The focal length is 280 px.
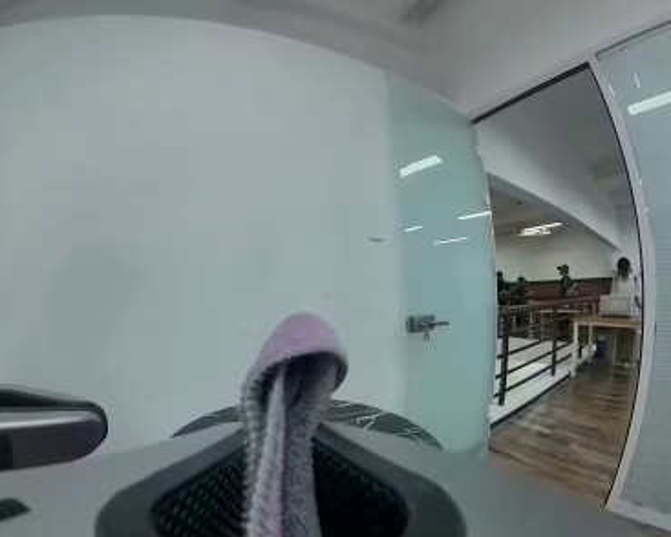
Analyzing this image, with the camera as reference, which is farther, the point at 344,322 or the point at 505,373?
the point at 505,373

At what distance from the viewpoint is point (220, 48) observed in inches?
41.79

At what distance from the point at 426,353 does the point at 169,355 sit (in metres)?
1.15

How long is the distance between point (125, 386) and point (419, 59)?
302.7 centimetres

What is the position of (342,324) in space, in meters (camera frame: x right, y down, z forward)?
(0.036, 0.247, 1.220)

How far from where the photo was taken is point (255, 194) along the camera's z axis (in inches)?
42.53

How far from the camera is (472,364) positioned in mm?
1533

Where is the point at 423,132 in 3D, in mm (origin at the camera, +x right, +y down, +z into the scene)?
(541, -812, 1593)

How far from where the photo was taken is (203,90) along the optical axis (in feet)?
3.30

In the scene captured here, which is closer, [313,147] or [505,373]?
[313,147]

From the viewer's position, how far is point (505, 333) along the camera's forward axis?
2.40 m

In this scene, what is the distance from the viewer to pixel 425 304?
1410 millimetres

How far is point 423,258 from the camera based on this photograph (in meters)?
1.45

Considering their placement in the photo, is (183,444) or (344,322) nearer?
(183,444)

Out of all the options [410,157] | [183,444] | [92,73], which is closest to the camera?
[183,444]

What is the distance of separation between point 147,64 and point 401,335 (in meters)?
1.74

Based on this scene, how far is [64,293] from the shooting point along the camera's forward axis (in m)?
0.67

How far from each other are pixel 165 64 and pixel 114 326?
1.13 m

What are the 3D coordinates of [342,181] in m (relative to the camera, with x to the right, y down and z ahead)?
(0.041, -0.412, 1.304)

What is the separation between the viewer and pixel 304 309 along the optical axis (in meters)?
1.14

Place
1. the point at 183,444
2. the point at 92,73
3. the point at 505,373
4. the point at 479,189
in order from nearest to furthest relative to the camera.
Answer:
the point at 183,444 → the point at 92,73 → the point at 479,189 → the point at 505,373

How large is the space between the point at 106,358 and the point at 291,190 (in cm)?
98.9

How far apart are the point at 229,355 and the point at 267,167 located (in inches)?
31.19
